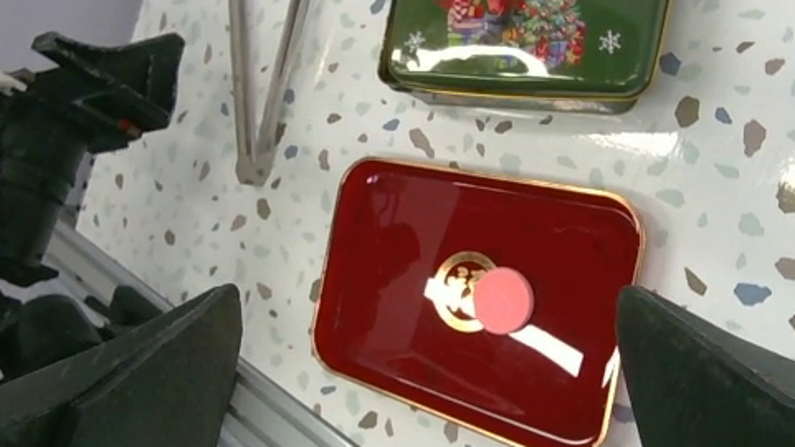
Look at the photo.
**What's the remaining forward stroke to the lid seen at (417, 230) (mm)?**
225 mm

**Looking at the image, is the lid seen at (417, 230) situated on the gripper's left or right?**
Left

